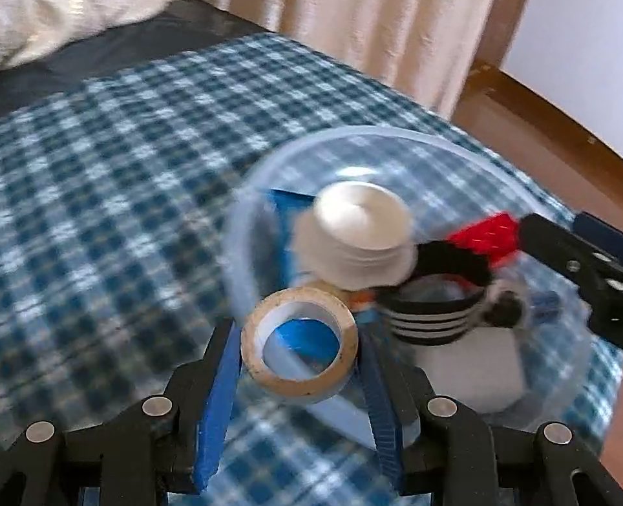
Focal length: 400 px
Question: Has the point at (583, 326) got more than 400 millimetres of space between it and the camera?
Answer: No.

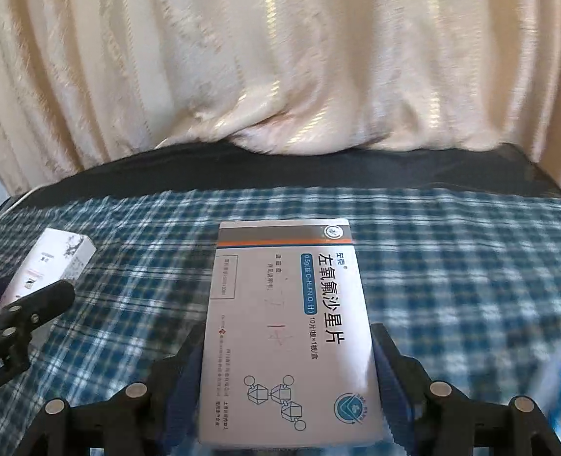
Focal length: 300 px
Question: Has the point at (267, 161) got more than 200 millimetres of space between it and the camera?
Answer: Yes.

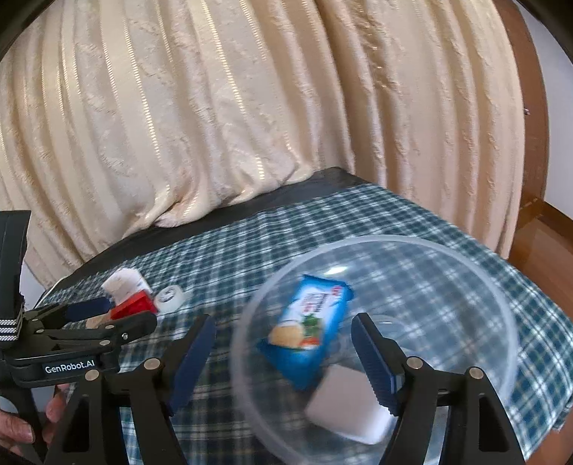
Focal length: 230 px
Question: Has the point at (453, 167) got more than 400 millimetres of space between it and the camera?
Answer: Yes.

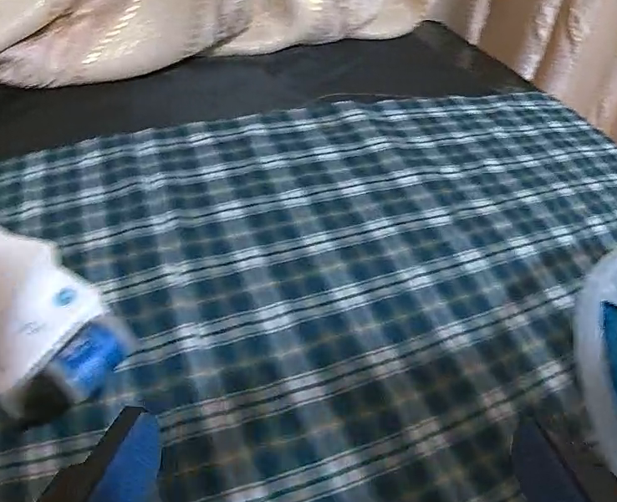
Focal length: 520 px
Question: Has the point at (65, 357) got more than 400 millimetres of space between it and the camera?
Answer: No.

